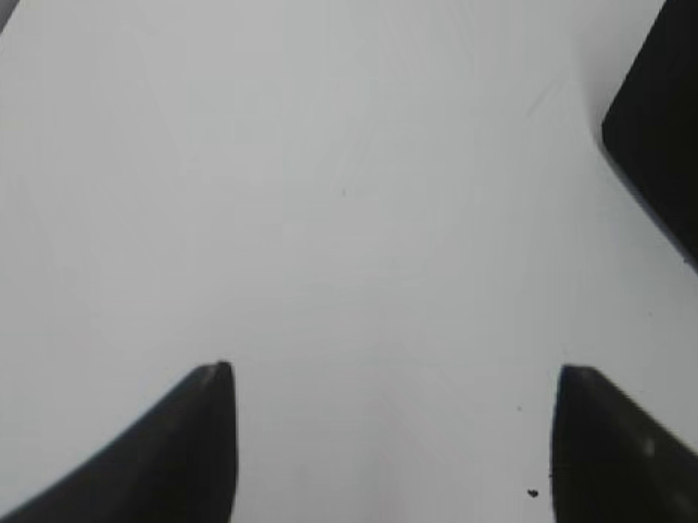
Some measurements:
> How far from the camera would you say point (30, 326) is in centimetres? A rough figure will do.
about 41 centimetres
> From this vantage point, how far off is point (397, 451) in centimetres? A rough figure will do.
about 35 centimetres
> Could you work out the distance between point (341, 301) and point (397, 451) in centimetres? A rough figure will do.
about 9 centimetres
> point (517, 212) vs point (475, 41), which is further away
point (475, 41)
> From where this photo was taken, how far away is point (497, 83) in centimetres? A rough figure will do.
about 54 centimetres
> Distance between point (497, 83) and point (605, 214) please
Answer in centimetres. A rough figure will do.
about 15 centimetres
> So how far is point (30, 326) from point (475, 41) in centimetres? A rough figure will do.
about 38 centimetres
